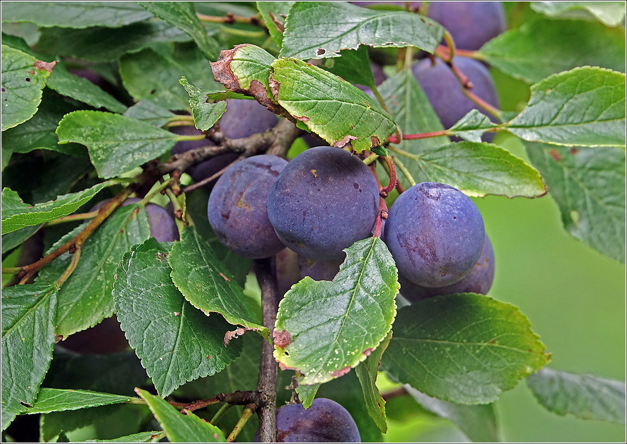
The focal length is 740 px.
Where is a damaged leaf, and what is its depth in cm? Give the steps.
Position in the image: (337, 315)
Edges: (291, 368), (390, 255)
Size in the image = √((390 - 291)² + (368 - 255)²) = 150 px
True size ≈ 3.9 cm
Distance from the camera = focal length × true size / size in the image = 740 × 3.9 / 150 = 19.2 cm
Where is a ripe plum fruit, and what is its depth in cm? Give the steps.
Position in the image: (323, 202)
Edges: (286, 245), (360, 161)
Size in the image = √((360 - 286)² + (245 - 161)²) = 112 px
True size ≈ 3.1 cm
Distance from the camera = focal length × true size / size in the image = 740 × 3.1 / 112 = 20.5 cm
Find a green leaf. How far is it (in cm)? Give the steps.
Position in the image: (463, 348)
Edges: (387, 347), (549, 354)
Size in the image = √((549 - 387)² + (354 - 347)²) = 162 px
True size ≈ 5.3 cm
Distance from the camera = focal length × true size / size in the image = 740 × 5.3 / 162 = 24.2 cm
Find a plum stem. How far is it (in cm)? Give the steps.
Position in the image: (84, 231)
Edges: (20, 282), (150, 172)
Size in the image = √((150 - 20)² + (282 - 172)²) = 170 px
True size ≈ 5.4 cm
Distance from the camera = focal length × true size / size in the image = 740 × 5.4 / 170 = 23.5 cm
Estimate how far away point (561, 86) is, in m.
0.245
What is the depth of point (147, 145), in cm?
24.5
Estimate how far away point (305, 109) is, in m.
0.190
